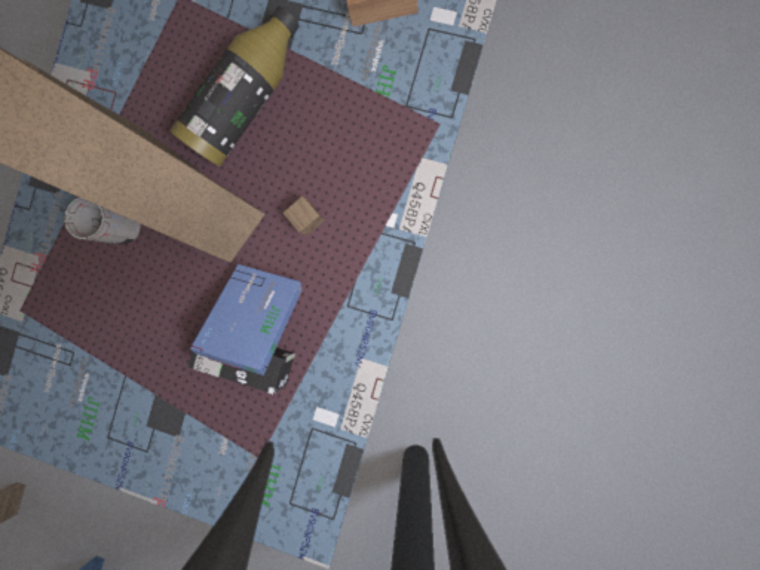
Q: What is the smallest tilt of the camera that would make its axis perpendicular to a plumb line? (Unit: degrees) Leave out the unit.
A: 84
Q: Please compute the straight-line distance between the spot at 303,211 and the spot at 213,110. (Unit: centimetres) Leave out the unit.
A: 14.3
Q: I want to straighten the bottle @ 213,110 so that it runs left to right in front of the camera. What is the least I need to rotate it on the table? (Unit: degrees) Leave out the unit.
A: 53
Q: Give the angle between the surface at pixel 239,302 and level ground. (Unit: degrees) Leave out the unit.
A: 30
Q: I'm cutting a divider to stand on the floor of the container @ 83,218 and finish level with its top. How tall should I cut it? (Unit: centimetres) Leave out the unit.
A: 5.8
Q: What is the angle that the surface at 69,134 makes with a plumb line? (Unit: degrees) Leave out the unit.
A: 28
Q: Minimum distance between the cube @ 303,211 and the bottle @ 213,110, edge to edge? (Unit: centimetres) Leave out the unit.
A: 9.9
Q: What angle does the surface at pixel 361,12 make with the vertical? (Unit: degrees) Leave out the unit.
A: 0
